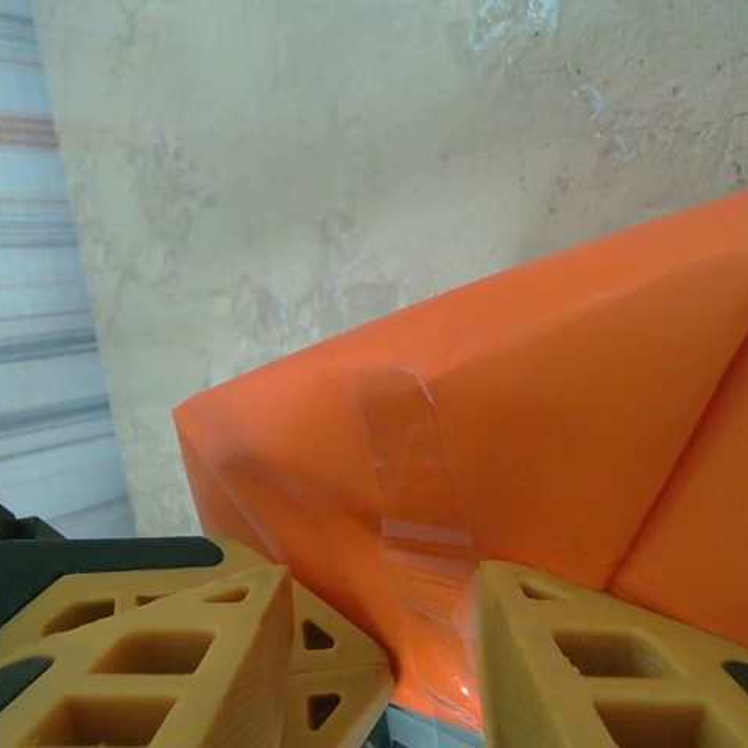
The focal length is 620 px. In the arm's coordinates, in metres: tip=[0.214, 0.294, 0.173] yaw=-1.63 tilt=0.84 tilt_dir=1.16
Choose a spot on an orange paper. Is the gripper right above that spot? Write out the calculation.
Orange paper: pixel (642, 413)
Spot straight below the gripper: (419, 575)
Offset right in the picture ~ 0.032 m
Offset up in the picture ~ 0.033 m
Picture right, in the arm's axes = (cos(yaw), sin(yaw)) = (cos(-1.63), sin(-1.63)) = (-0.059, -0.998)
Picture up, in the arm's axes = (-sin(yaw), cos(yaw)) = (0.998, -0.059)
Move = offset right * picture right + offset up * picture up = 0.032 * (-0.059, -0.998) + 0.033 * (0.998, -0.059) = (0.031, -0.034) m
New position = tip + move = (0.214, 0.294) + (0.031, -0.034) = (0.245, 0.260) m
Length of the move = sqrt(0.031**2 + (-0.034)**2) = 0.046 m
Lined up (within 0.02 m)? 0.046 >= 0.02, so no
